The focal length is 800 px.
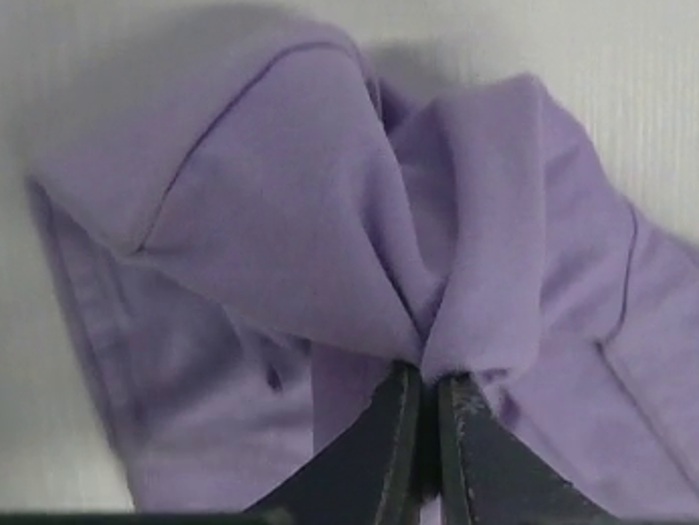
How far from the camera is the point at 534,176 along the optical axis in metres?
0.177

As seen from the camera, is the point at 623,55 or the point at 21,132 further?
the point at 623,55

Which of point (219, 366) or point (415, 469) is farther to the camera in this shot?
point (219, 366)

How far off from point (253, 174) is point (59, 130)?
0.185 feet

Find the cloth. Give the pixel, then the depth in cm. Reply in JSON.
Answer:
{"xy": [293, 190], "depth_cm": 17.1}

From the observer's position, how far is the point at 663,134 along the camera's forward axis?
24.4 centimetres

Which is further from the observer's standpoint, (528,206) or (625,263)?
(625,263)

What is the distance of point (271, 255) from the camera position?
173mm

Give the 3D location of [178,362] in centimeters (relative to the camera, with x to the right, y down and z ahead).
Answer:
(-4.4, 2.6, 21.3)

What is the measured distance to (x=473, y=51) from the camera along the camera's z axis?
0.728 feet

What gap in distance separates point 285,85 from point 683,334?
0.490 ft

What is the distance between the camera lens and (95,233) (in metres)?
0.189

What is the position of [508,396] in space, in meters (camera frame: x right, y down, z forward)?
(0.048, 0.040, 0.234)

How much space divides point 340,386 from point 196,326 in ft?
0.181

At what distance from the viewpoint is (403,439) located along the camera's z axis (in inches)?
3.95

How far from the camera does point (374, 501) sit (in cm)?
8.1

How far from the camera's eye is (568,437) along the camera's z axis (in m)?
0.241

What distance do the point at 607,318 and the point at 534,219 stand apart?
75 millimetres
